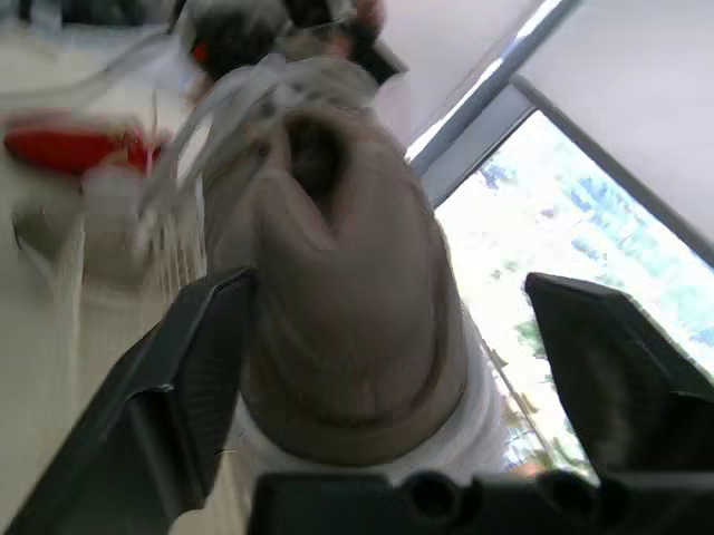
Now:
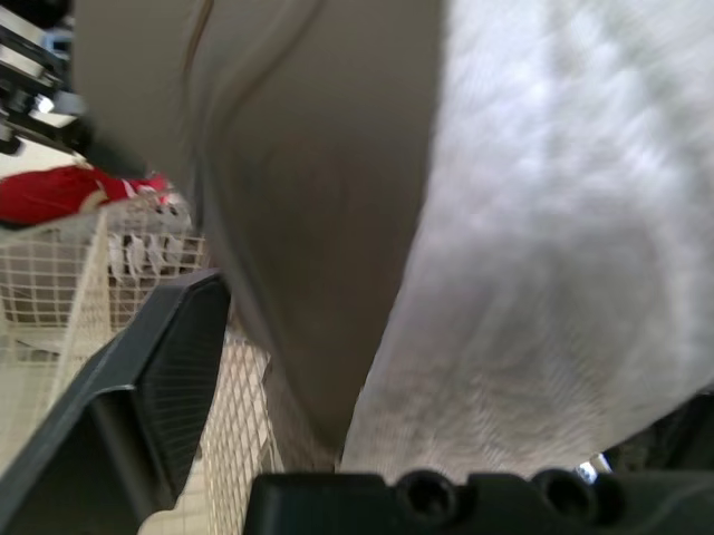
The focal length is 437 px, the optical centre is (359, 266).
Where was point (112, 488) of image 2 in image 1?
on the gripper
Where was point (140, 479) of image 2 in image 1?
on the gripper
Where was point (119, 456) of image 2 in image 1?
on the gripper
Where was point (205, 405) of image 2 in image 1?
on the gripper
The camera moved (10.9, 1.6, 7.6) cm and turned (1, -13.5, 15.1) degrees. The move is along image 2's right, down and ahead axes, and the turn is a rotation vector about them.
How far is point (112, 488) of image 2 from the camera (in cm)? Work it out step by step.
Match in image 1: it moves with the camera, so can't triangulate
Depth by eye ~ 6.0 cm
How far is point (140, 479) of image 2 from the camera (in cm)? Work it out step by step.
Match in image 1: it moves with the camera, so can't triangulate
Depth by eye ~ 6.5 cm
